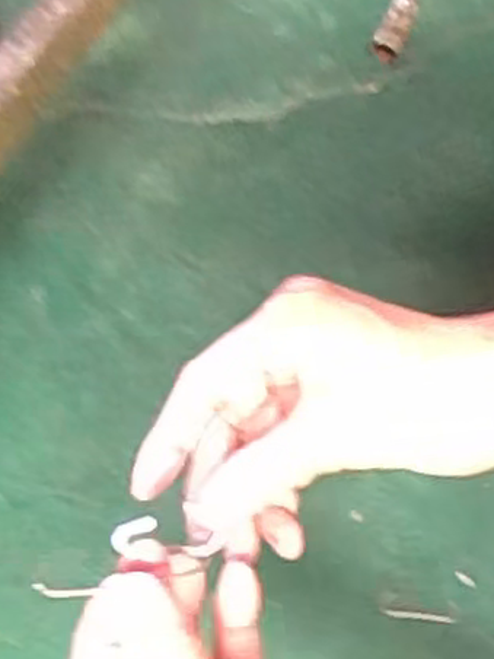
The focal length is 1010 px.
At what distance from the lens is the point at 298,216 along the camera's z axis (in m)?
0.690

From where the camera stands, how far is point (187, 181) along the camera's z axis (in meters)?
0.709

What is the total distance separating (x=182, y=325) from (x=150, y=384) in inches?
1.75

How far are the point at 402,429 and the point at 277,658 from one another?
0.966ft

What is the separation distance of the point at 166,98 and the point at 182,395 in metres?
0.455

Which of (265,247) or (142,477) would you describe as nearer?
(142,477)

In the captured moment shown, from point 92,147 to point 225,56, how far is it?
0.402 feet

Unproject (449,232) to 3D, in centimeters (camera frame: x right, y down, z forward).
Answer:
(13.8, -6.6, 67.5)

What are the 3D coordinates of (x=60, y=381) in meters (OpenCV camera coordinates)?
(-0.118, 0.033, 0.661)

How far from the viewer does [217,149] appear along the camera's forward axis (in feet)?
2.372

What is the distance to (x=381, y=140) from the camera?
71.3cm

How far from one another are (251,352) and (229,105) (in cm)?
44.6

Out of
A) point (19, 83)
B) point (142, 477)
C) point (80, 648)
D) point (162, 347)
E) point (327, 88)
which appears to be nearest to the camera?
point (80, 648)

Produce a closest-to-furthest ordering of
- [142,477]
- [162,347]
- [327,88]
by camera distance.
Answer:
[142,477], [162,347], [327,88]

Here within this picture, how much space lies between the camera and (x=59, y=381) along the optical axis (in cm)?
66.0

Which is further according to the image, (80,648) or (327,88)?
(327,88)

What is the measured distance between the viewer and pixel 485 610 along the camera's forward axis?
0.569 meters

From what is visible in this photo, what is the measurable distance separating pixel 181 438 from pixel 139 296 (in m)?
0.352

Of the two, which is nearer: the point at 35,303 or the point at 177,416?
the point at 177,416

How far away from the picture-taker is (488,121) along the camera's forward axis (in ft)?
2.353

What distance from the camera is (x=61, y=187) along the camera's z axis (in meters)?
0.716

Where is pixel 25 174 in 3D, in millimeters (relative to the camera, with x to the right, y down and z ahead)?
(-154, -109, 722)

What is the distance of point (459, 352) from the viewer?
31.0cm
